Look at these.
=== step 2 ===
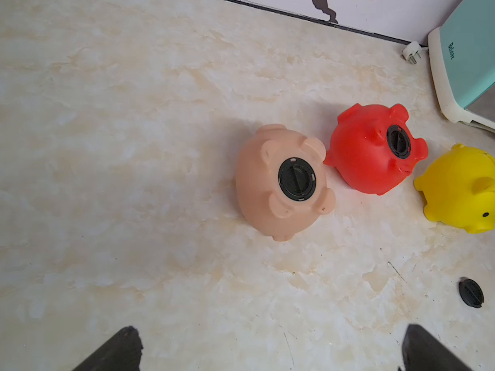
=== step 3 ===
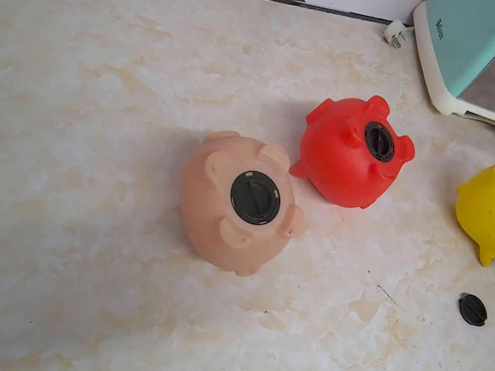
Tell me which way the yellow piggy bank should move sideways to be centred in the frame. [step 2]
left
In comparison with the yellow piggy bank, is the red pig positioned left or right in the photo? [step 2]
left
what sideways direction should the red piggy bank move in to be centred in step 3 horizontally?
left
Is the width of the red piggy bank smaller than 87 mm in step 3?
No.
